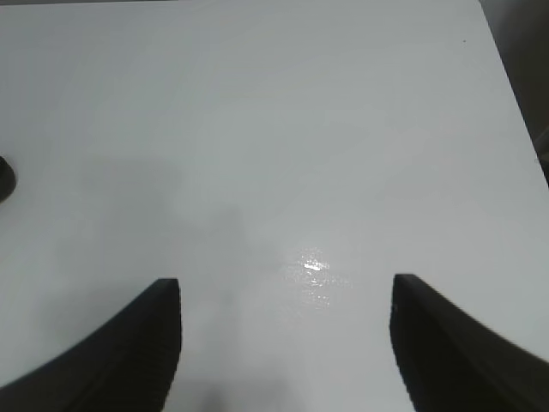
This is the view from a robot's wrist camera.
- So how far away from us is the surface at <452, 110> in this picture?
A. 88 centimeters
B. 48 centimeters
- B
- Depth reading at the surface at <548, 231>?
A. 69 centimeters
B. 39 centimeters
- B
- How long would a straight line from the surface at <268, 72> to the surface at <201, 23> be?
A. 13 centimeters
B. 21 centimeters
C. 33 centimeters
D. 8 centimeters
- A
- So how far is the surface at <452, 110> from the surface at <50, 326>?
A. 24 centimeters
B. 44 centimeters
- B
